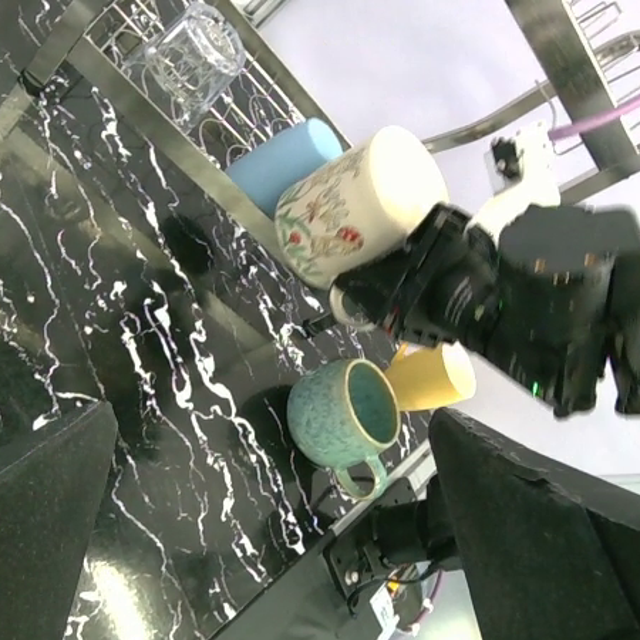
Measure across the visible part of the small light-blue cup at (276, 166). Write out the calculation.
Physical size ~ 9.8 cm
Opposite edges: (247, 193), (325, 122)
Apparent size = sqrt((325 - 247)**2 + (193 - 122)**2) = 105 px
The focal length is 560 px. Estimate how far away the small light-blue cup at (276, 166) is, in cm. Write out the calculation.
Distance from the camera = focal length * physical size / apparent size = 560 * 9.8 / 105 = 52.3 cm
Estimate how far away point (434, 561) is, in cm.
54.3
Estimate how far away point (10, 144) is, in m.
0.448
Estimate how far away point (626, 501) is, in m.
0.084
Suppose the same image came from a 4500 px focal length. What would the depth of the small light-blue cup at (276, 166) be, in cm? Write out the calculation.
Distance from the camera = focal length * physical size / apparent size = 4500 * 9.8 / 105 = 420.0 cm
